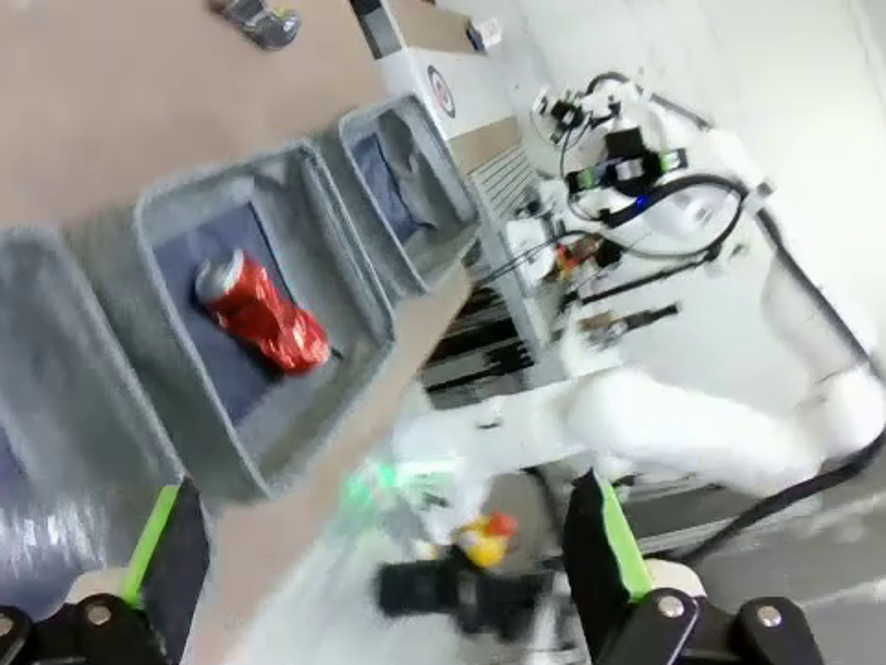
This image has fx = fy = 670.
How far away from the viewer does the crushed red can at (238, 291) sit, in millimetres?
Around 517 mm.
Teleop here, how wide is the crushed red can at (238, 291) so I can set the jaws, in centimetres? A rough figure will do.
Around 5 cm.
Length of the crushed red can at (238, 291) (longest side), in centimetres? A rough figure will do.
Around 13 cm.
